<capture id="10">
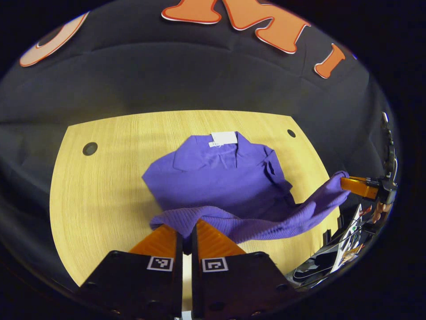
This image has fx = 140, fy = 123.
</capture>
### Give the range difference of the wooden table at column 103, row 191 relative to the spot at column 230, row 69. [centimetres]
approximately -5.4 centimetres

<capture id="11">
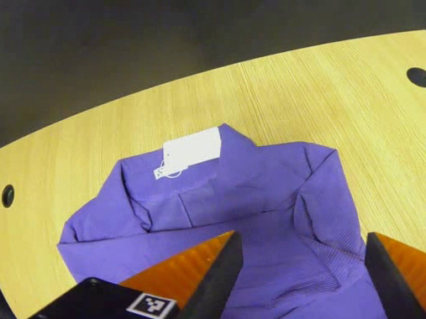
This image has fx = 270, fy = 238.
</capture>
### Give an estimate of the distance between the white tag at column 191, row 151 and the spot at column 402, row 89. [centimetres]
approximately 38.0 centimetres

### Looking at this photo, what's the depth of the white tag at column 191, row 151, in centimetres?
approximately 41.3 centimetres

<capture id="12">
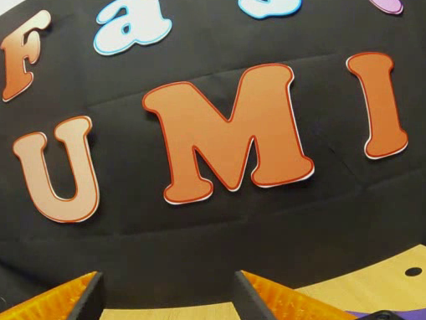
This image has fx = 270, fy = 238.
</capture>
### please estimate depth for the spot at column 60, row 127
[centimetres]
approximately 72.4 centimetres

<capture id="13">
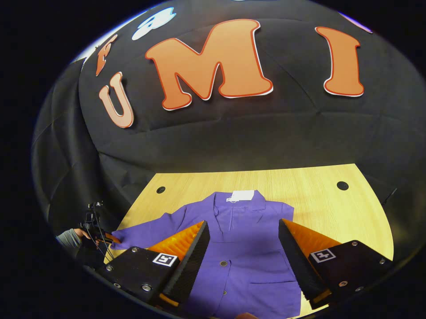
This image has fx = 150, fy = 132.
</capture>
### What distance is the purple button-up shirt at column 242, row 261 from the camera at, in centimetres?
approximately 27.9 centimetres

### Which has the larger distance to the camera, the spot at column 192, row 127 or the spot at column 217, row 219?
the spot at column 192, row 127

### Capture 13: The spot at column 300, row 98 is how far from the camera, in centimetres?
approximately 32.2 centimetres

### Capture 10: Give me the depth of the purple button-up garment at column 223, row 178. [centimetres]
approximately 41.2 centimetres

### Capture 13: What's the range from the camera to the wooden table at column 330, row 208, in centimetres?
approximately 32.5 centimetres

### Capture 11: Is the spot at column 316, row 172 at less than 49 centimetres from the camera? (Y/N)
Y

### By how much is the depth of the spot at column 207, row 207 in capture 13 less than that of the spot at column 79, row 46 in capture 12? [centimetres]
24.7 centimetres

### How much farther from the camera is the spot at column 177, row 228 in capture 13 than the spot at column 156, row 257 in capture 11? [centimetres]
10.6 centimetres

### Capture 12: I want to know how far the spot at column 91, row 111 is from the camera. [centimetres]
approximately 71.9 centimetres

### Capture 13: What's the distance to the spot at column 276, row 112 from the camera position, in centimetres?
approximately 38.7 centimetres

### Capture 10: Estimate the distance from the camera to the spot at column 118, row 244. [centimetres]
approximately 22.8 centimetres

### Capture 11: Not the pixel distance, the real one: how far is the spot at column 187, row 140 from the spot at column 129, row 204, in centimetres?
approximately 14.6 centimetres

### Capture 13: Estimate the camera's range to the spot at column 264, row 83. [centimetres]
approximately 32.6 centimetres

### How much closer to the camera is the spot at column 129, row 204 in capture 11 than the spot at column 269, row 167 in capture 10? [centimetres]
8.2 centimetres

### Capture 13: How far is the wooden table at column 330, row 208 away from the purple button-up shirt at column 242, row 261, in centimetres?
approximately 34.2 centimetres

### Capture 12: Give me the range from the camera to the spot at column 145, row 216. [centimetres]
approximately 71.6 centimetres

